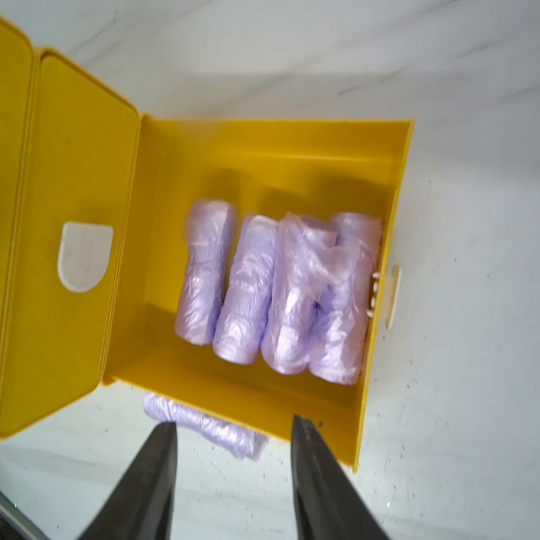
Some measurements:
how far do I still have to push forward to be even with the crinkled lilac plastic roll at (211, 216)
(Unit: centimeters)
~16.0 centimeters
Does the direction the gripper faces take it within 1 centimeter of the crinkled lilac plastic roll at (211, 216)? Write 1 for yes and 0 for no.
0
